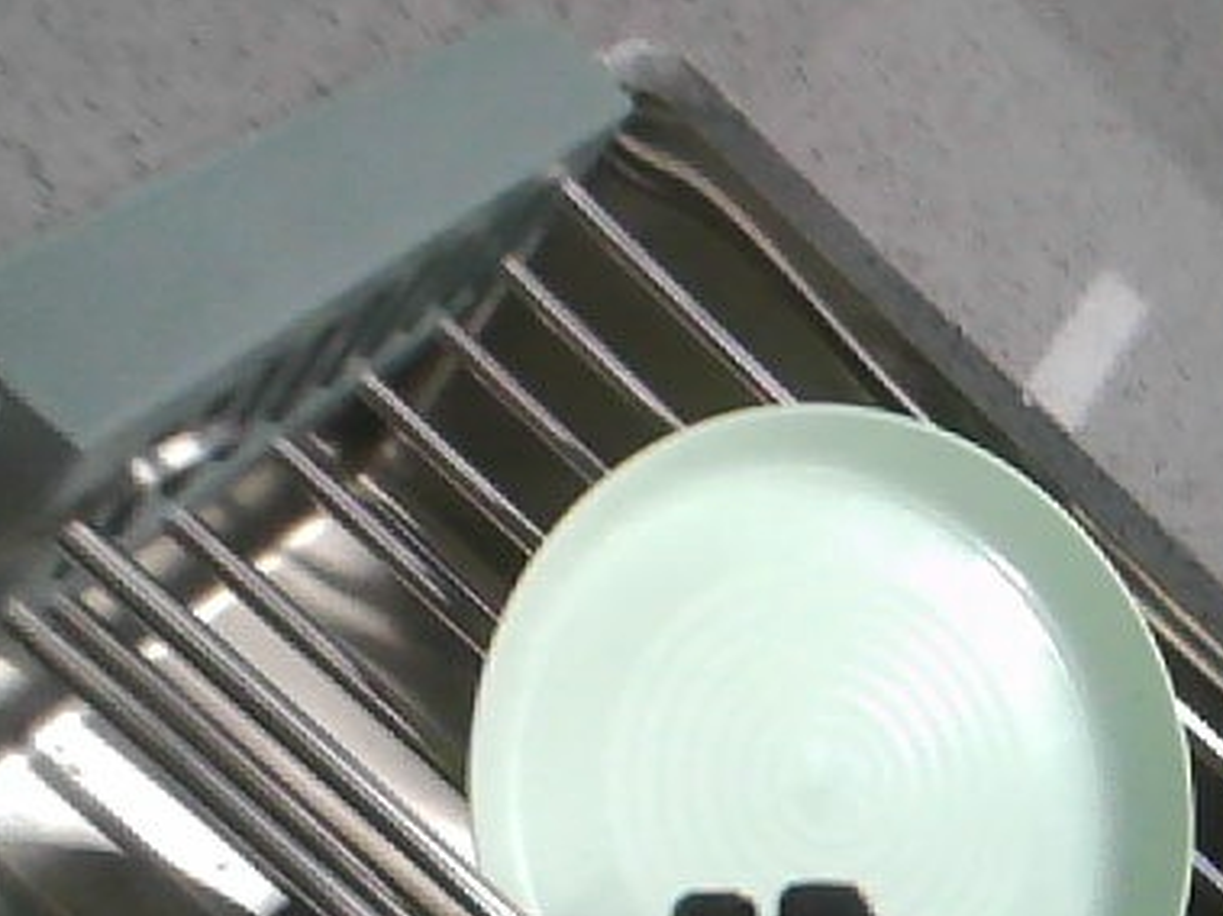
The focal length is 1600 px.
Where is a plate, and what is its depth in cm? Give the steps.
Position in the image: (818, 646)
Endpoints: (503, 623), (1190, 847)
Apparent size = sqrt((1190 - 503)^2 + (847 - 623)^2) = 723 px
True size ≈ 17.9 cm
Distance = focal length * true size / apparent size = 1600 * 17.9 / 723 = 39.6 cm
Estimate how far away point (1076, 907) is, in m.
0.40
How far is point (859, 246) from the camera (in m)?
0.45
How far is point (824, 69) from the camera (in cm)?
48.0
